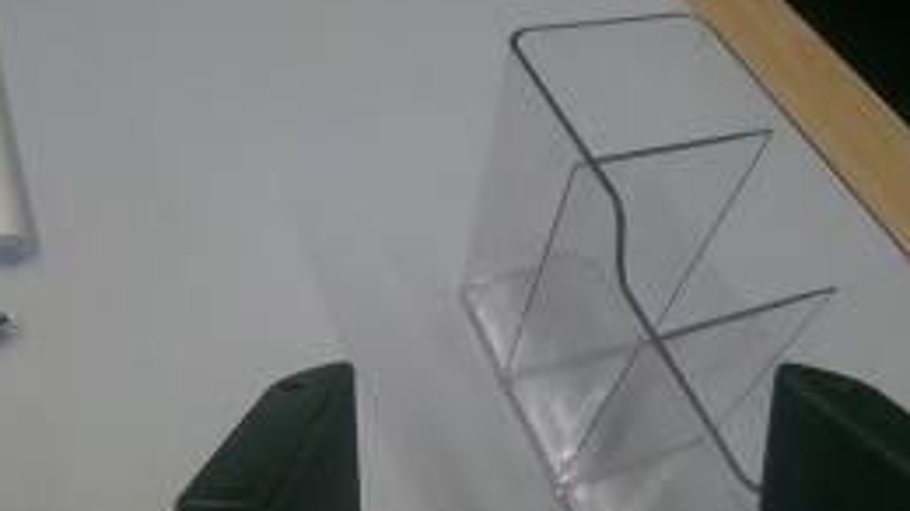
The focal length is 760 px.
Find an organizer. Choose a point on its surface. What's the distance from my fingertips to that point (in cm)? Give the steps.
Where the fingertips would meet: at (539, 425), depth ≈ 11.2 cm
Organizer: at (677, 159), depth ≈ 19.0 cm
Ahead = object depth - fingertip depth = 19.0 - 11.2 = 7.8 cm
Right of the fingertips ≈ 4.1 cm
Down from the fingertips ≈ -6.1 cm
Total distance = √(ahead² + right² + down²) = √(7.8² + 4.1² + (-6.1)²) = 10.7 cm
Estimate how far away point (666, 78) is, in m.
0.21
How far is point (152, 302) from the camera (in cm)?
24.8
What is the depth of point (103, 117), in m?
0.29
